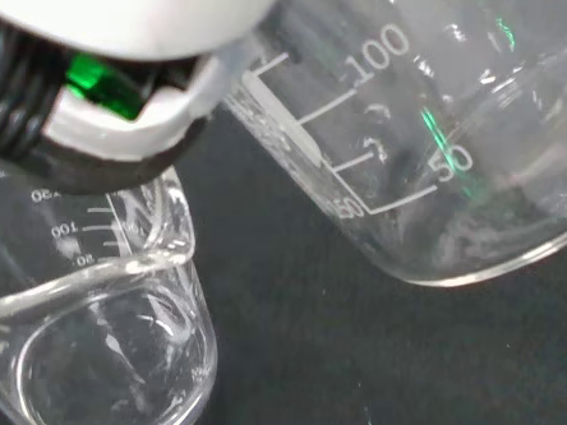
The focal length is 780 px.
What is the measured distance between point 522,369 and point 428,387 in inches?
1.16

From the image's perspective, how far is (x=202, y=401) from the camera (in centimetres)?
23.9

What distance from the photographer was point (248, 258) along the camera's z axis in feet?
0.891

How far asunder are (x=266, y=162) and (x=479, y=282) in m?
0.091

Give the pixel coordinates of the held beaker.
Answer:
(476, 109)

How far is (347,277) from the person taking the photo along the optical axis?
0.866ft

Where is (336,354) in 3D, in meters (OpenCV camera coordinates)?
(0.017, 0.045, 0.247)

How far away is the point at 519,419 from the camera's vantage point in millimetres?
231

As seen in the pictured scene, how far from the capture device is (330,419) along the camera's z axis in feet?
0.768

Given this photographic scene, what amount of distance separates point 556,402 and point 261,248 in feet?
0.352

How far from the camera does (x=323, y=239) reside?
274 millimetres

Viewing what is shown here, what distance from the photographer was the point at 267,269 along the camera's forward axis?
0.268m

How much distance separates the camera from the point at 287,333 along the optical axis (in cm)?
25.2

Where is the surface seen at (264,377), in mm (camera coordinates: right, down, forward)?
(-6, 52, 244)

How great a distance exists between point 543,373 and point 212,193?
5.12 inches
